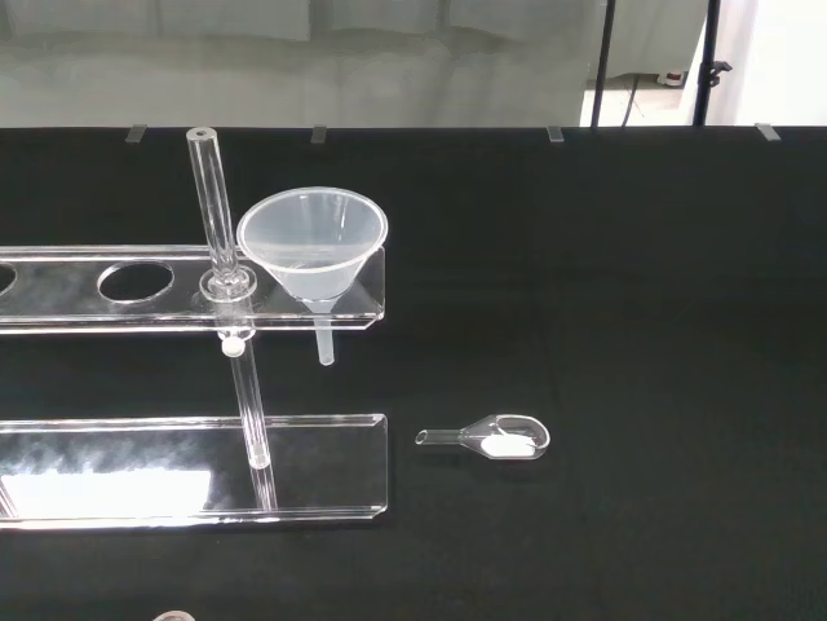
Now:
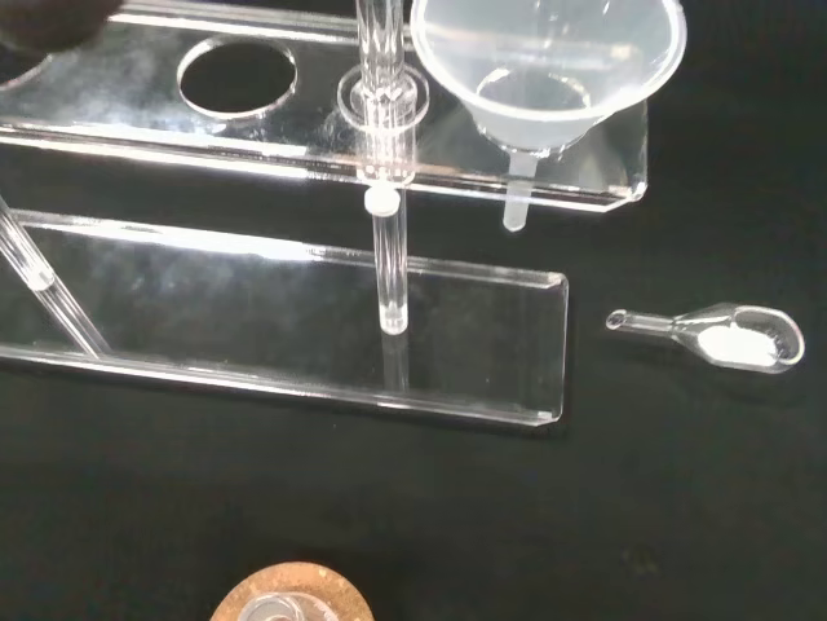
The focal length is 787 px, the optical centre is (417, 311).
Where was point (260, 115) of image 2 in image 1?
[150, 299]
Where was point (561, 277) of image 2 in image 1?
[382, 416]
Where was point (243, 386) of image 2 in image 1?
[147, 524]
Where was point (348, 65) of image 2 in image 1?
[205, 269]
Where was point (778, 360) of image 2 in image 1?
[534, 447]
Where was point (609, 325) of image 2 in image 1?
[417, 442]
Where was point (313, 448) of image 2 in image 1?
[202, 557]
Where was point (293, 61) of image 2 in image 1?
[171, 270]
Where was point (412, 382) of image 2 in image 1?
[279, 501]
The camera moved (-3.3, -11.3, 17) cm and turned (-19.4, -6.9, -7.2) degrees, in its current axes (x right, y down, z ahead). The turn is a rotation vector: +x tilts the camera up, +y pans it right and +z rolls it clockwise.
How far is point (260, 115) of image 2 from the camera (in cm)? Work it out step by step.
Same point in image 1: (150, 299)
Lens distortion: small
Corrected for the turn = (150, 299) rotated by (19.4, 6.9, 7.2) degrees = (259, -4)
Shift in y = -4 - 115 = -119 px
Pixels from centre = -4 - 311 = -315 px
Depth = (focal length × move down - pixels from centre × move ahead) / shift = (787 × (-11.3) - (-315) × 17) / (-119) = (-8893.1 - (-5355)) / (-119) = -3538.1 / (-119) = 29.7 cm
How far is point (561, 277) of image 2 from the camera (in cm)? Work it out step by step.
Same point in image 1: (382, 416)
Lens distortion: small
Corrected for the turn = (382, 416) rotated by (19.4, 6.9, 7.2) degrees = (482, 148)
Shift in y = 148 - 277 = -129 px
Pixels from centre = 148 - 311 = -163 px
Depth = (focal length × move down - pixels from centre × move ahead) / shift = (787 × (-11.3) - (-163) × 17) / (-129) = (-8893.1 - (-2771)) / (-129) = -6122.1 / (-129) = 47.5 cm
